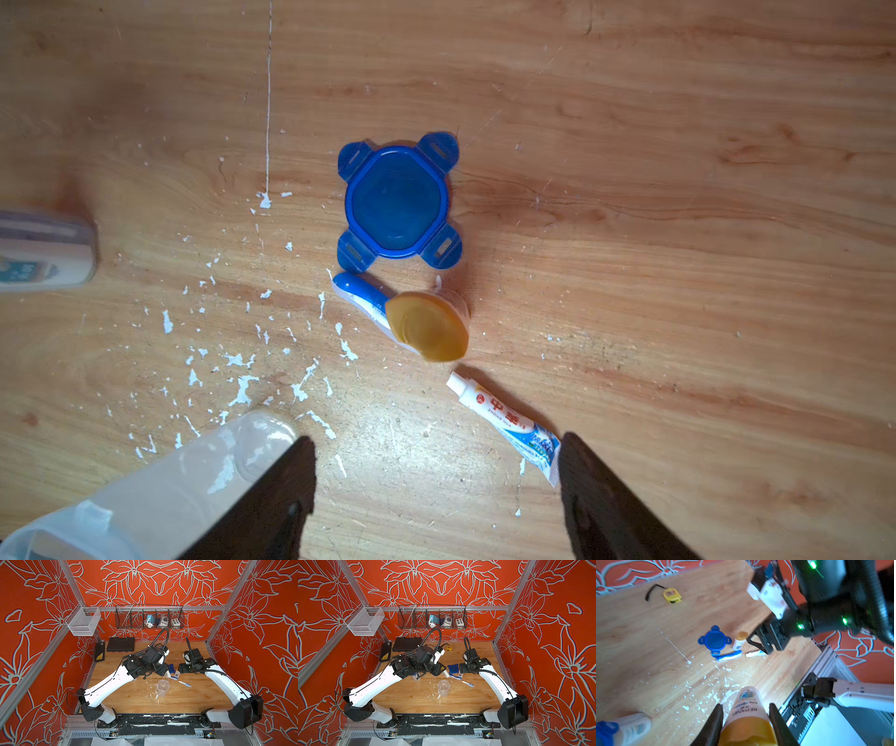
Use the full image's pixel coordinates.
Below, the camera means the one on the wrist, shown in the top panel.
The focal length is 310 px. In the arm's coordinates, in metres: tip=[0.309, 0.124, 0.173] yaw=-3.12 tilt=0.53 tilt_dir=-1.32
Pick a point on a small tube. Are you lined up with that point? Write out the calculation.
Small tube: at (505, 421)
Going straight down, the gripper lands at: (465, 353)
Offset right in the picture ~ 0.030 m
Offset up in the picture ~ -0.042 m
Picture right, in the arm's axes = (cos(yaw), sin(yaw)) = (cos(-3.12), sin(-3.12)) = (-1.000, -0.022)
Picture up, in the arm's axes = (-sin(yaw), cos(yaw)) = (0.022, -1.000)
Move = offset right * picture right + offset up * picture up = 0.030 * (-1.000, -0.022) + (-0.042) * (0.022, -1.000) = (-0.031, 0.041) m
Target = tip + move = (0.309, 0.124) + (-0.031, 0.041) = (0.278, 0.165) m
Distance to move = sqrt((-0.031)**2 + 0.041**2) = 0.051 m
Lined up (within 0.02 m)? 0.051 >= 0.02, so no
